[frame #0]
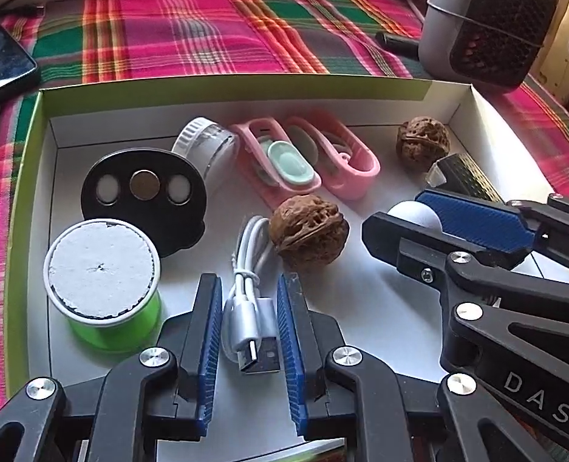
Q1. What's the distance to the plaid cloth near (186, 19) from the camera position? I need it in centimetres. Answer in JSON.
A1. {"estimate_cm": 23.8}

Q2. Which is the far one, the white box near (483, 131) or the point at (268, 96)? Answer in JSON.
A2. {"estimate": "white box near (483, 131)"}

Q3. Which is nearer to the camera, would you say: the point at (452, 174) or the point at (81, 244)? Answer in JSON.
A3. {"estimate": "point at (81, 244)"}

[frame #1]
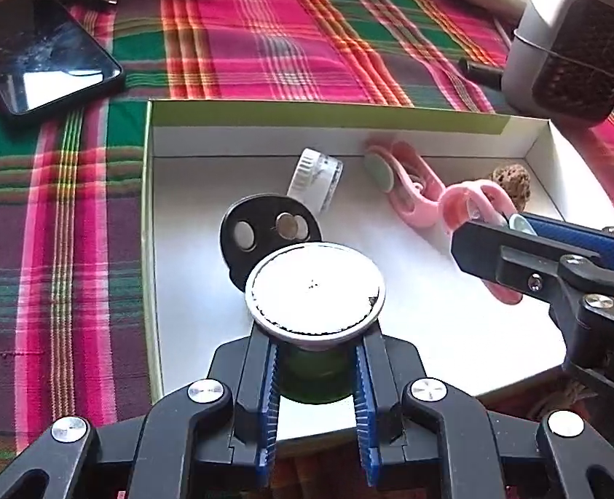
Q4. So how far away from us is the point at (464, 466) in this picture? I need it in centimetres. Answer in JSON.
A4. {"estimate_cm": 6.2}

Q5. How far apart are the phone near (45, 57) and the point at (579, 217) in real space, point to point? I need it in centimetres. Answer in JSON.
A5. {"estimate_cm": 33.9}

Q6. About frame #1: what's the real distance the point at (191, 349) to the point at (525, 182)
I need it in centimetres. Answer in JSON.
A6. {"estimate_cm": 18.2}

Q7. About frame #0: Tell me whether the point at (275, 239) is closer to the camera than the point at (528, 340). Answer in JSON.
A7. {"estimate": false}

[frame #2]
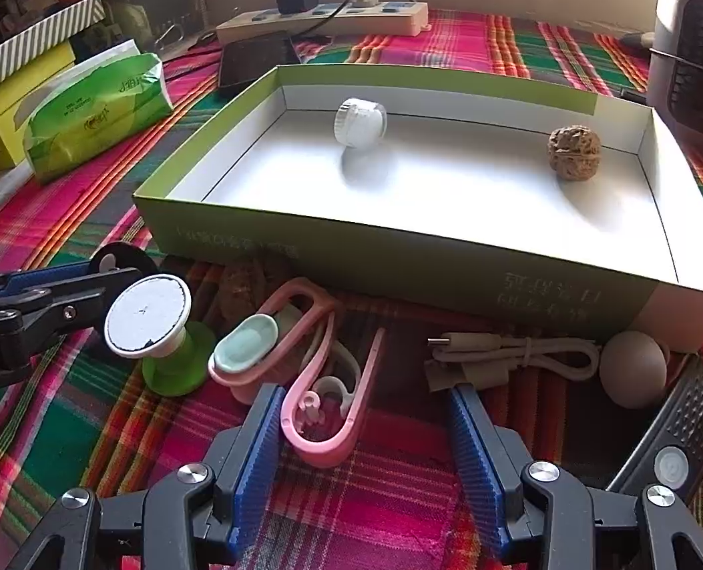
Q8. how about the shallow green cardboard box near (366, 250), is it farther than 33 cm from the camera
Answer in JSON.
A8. {"estimate": false}

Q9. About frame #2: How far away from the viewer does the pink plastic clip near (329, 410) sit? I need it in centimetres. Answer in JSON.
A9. {"estimate_cm": 11.9}

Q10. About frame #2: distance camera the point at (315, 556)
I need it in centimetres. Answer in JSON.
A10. {"estimate_cm": 9.8}

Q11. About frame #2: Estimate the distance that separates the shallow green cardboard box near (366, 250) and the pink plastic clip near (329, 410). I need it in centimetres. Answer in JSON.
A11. {"estimate_cm": 5.3}

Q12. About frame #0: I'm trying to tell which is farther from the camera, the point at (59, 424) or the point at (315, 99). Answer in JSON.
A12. {"estimate": "point at (315, 99)"}

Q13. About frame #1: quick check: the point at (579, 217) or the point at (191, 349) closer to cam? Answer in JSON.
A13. {"estimate": "point at (191, 349)"}

